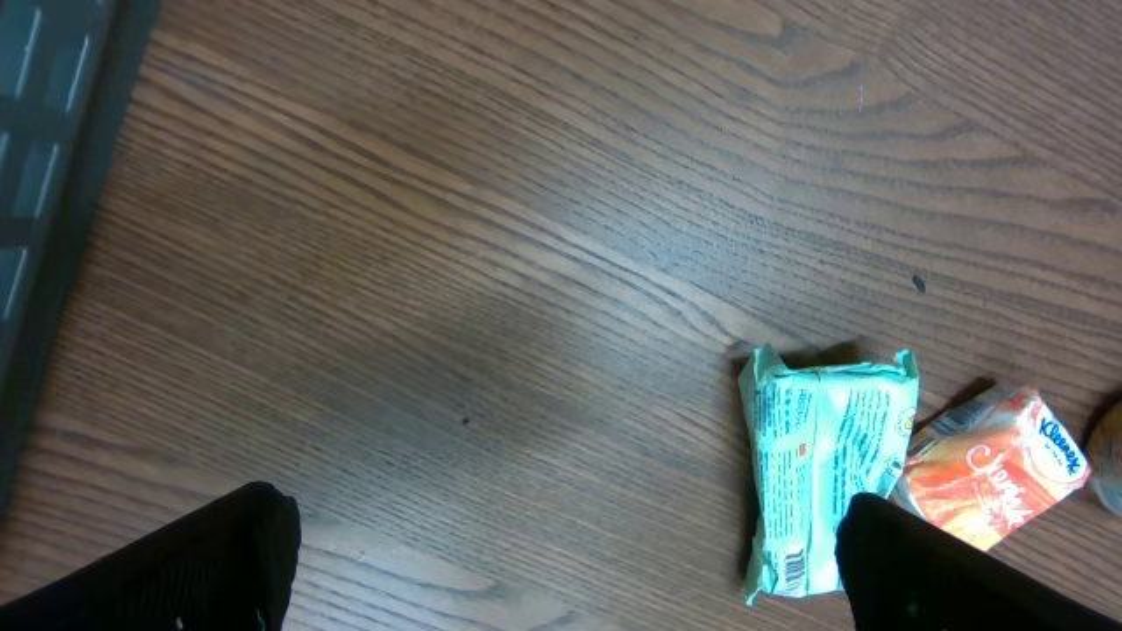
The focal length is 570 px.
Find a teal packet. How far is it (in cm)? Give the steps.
Pixel: (831, 412)
Endpoints: (754, 475), (901, 470)
Size in pixels = √((901 − 754)² + (475 − 470)²) = 147 px
Real size ≈ 6.6 cm
Distance = focal length × real size / size in pixels = 570 × 6.6 / 147 = 25.6 cm
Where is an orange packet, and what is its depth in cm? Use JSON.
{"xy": [994, 465], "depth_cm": 24.9}
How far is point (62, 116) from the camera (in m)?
0.210
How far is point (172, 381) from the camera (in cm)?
24.2
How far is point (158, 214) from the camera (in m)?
0.234
